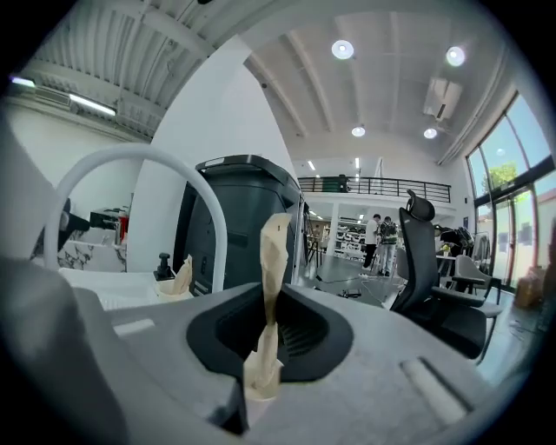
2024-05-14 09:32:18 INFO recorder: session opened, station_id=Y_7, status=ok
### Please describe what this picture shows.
A fisheye view from a gripper looks across a bright, high-ceilinged room with a big dark bin, an office chair, tall windows and people standing in the background.

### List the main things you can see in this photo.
gripper, dark bin, office chair, people, railing, windows, ceiling lights

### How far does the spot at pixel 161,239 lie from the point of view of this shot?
0.51 metres.

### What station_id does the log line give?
Y_7

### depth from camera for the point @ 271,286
0.09 metres.

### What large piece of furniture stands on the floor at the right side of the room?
a black office chair

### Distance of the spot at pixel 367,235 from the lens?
3.38 metres.

